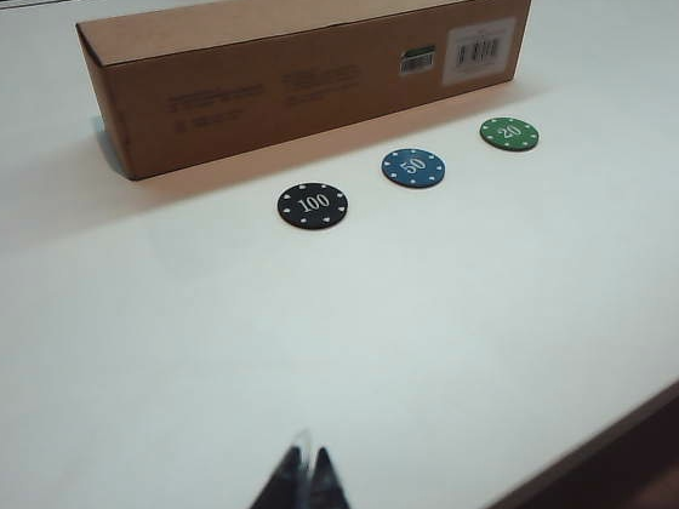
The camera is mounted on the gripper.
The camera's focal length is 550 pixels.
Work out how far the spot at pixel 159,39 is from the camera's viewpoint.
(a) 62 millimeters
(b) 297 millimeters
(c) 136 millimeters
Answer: (b)
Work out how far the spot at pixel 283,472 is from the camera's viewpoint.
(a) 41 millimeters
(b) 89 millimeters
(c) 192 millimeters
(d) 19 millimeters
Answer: (b)
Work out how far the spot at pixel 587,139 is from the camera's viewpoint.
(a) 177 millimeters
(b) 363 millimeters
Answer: (b)
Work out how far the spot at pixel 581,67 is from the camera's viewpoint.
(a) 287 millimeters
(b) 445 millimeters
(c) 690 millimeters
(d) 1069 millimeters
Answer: (b)
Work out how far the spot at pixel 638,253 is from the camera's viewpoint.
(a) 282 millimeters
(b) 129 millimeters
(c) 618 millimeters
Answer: (a)
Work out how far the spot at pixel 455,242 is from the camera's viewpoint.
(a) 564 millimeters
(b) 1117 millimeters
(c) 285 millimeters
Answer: (c)
